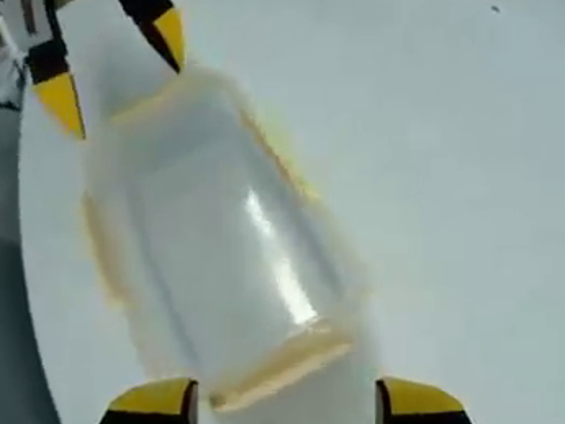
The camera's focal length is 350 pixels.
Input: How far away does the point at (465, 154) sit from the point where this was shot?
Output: ~0.243 m
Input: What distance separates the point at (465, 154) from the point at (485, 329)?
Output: ~0.134 m
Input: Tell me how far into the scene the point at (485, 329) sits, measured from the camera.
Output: ~0.188 m
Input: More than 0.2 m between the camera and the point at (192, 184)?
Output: yes
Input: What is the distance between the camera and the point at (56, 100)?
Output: ~0.169 m
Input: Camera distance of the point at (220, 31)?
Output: ~0.343 m
